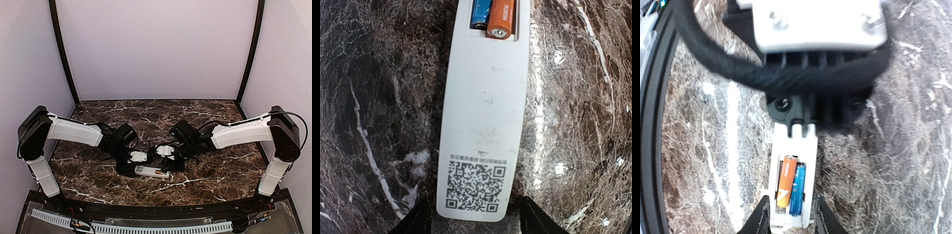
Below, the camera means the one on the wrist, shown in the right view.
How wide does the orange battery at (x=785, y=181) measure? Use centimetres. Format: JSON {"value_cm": 1.0}
